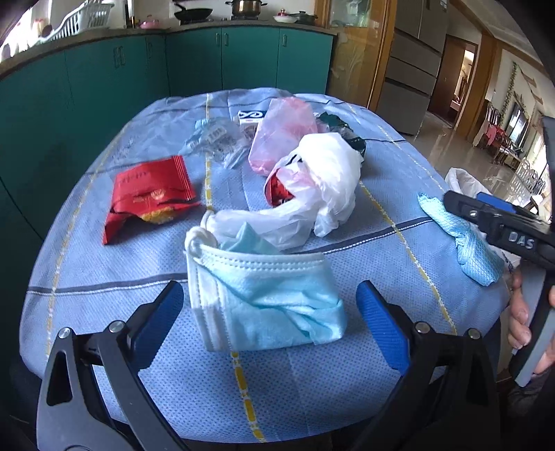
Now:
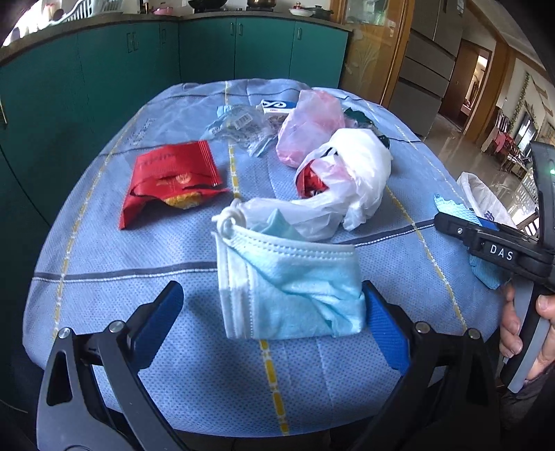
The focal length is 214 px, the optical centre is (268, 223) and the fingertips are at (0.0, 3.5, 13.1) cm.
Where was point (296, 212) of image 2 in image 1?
[264, 222]
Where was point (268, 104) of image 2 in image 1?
[245, 115]
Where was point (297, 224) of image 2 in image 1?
[266, 233]
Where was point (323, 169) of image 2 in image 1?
[287, 177]
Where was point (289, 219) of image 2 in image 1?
[258, 230]
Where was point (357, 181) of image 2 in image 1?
[322, 187]
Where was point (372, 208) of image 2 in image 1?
[343, 213]
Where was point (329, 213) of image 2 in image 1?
[298, 220]
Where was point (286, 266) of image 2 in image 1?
[255, 280]
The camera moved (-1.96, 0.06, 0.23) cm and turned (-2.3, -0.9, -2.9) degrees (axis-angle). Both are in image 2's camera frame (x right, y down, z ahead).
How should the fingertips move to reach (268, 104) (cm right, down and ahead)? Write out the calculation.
Same point in image 1: (245, 115)
Lens distortion: too large to triangulate
Depth by eye ≈ 25.1 cm
Right of the camera ≈ 0.0 cm
Down from the camera ≈ -15.7 cm
Offset = (right, down, depth) - fingertips = (0.0, -15.7, 25.1) - (0.0, 3.5, 13.1) = (0.0, -19.2, 12.0) cm
Between the fingers? no
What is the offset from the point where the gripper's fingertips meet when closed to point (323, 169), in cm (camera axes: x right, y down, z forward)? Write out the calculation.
Same point in image 1: (287, 177)
Lens distortion: small
Corrected for the turn = (287, 177) rotated by (2.3, 0.9, 2.9) degrees = (293, 169)
Parallax in x = 293 - 323 = -30 px
Pixels from centre = 293 - 268 = 25 px
Depth = (focal length * move right - pixels from centre * move ahead) / parallax = (214 * (-1.96) - 25 * 0.23) / (-30) = (-419.44 - 5.75) / (-30) = -425.19 / (-30) = 14.2 cm
Right of the camera ≈ 3.8 cm
Down from the camera ≈ -3.8 cm
Offset = (right, down, depth) - fingertips = (3.8, -3.8, 14.2) - (0.0, 3.5, 13.1) = (3.8, -7.3, 1.1) cm
Between the fingers? no
